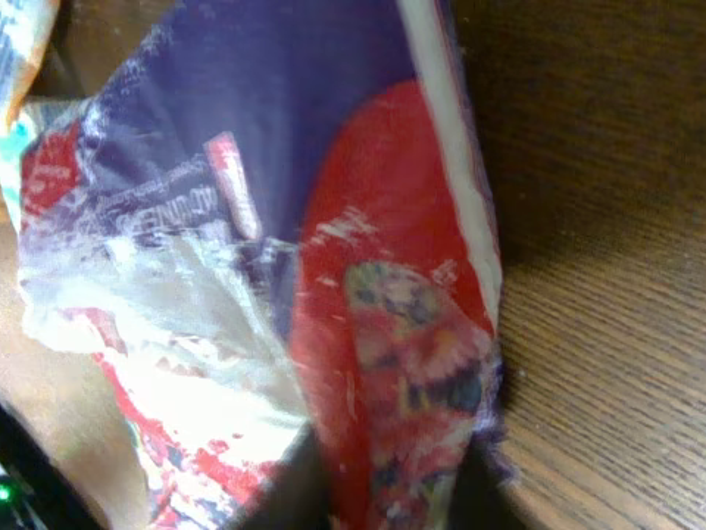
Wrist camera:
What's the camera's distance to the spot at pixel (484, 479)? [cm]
Somewhere near 6.6 cm.

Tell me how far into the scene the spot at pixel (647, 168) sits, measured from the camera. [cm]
About 8.8 cm from the camera.

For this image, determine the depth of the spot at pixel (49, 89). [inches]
Approximately 9.3 in.

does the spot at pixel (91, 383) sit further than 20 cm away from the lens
yes

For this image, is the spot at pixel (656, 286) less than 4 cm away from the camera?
no

